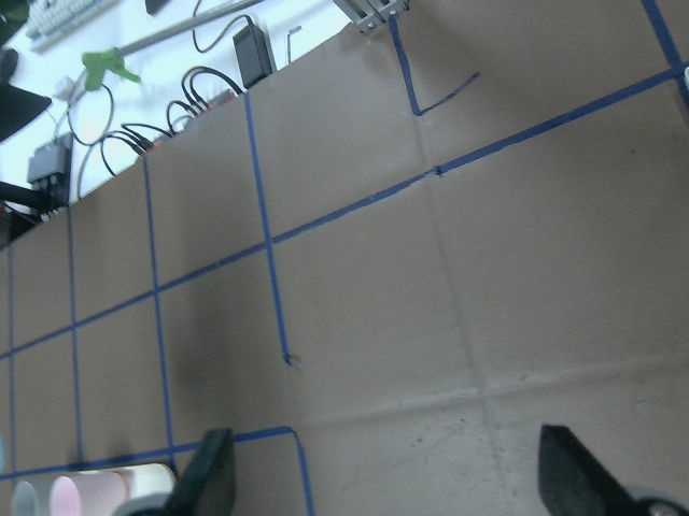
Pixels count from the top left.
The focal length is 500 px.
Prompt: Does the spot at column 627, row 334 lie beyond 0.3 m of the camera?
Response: yes

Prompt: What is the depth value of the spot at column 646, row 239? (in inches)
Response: 17.6 in

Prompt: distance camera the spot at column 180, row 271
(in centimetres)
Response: 78.6 cm

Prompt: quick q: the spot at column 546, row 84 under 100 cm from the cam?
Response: yes

